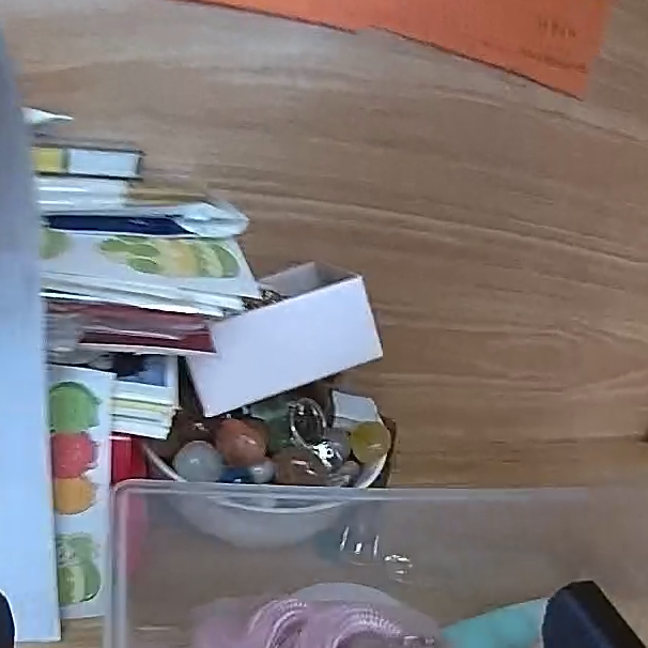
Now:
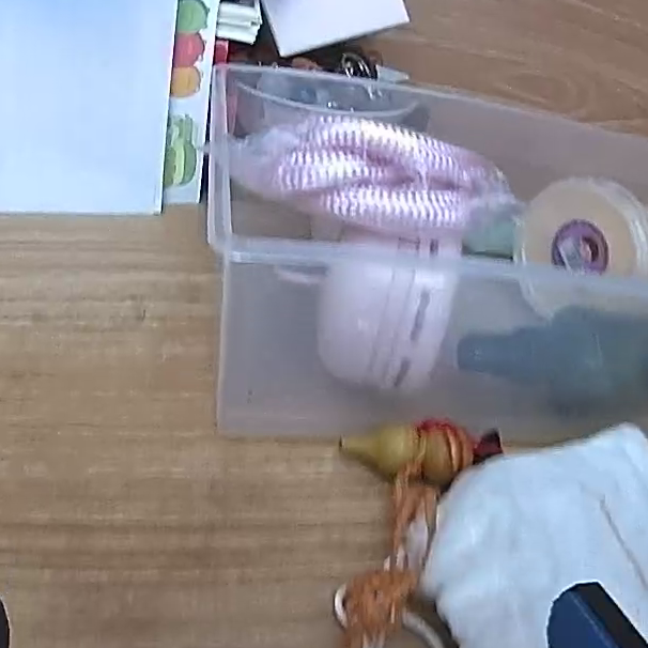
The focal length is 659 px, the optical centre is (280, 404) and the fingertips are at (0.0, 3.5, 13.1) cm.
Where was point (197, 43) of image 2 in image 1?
[85, 446]
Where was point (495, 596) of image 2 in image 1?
out of view
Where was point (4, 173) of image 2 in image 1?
out of view
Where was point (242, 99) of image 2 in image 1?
[150, 531]
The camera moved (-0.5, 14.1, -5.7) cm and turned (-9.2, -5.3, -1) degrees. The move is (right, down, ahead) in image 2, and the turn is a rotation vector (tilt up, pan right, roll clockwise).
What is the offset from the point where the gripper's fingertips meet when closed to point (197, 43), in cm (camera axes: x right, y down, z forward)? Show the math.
In image 1: (85, 446)
Lens distortion: too large to triangulate
Estimated depth ≈ 26.2 cm
Right of the camera ≈ -3.7 cm
Down from the camera ≈ -16.2 cm
Offset = (right, down, depth) − fingertips = (-3.7, -16.2, 26.2) − (0.0, 3.5, 13.1) = (-3.7, -19.7, 13.1) cm
Is that point where the fingertips would close? no
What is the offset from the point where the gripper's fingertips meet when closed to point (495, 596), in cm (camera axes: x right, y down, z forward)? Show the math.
In image 1: out of view, so can't triangulate
Estimated depth ≈ 14.4 cm
Right of the camera ≈ 5.0 cm
Down from the camera ≈ 4.5 cm
Offset = (right, down, depth) − fingertips = (5.0, 4.5, 14.4) − (0.0, 3.5, 13.1) = (5.0, 1.0, 1.3) cm
Is that point where the fingertips would close? no
